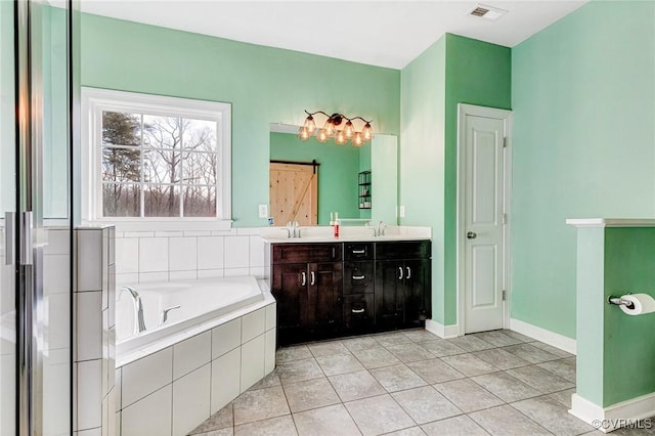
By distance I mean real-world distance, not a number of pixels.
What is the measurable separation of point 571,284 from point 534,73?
5.94 feet

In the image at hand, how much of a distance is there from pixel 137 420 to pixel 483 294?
2.76m

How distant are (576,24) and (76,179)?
336 cm

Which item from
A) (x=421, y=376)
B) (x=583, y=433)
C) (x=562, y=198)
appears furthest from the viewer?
(x=562, y=198)

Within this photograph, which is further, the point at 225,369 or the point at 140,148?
the point at 140,148

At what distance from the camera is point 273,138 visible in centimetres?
306

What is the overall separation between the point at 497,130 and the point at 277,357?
109 inches

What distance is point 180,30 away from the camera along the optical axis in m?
2.76

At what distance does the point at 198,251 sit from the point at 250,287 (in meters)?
0.64

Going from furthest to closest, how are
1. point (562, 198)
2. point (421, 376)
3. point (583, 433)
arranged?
point (562, 198), point (421, 376), point (583, 433)

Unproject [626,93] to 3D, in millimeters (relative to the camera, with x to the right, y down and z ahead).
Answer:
(1996, -829, 2172)

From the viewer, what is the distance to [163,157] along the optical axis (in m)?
2.80

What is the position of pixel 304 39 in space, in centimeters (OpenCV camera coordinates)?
(-21, -160, 291)

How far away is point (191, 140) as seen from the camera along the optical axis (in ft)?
9.43

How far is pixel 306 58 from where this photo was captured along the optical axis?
314 cm

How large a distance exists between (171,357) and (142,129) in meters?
2.05

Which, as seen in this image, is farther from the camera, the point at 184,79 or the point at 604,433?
the point at 184,79

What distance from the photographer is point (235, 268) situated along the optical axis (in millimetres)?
2889

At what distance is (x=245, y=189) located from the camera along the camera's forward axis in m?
2.95

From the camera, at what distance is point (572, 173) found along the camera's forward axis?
8.27 feet

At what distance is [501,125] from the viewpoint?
10.0ft

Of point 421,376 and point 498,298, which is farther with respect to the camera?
point 498,298

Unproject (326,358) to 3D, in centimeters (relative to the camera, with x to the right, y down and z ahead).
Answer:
(0, 103, 239)
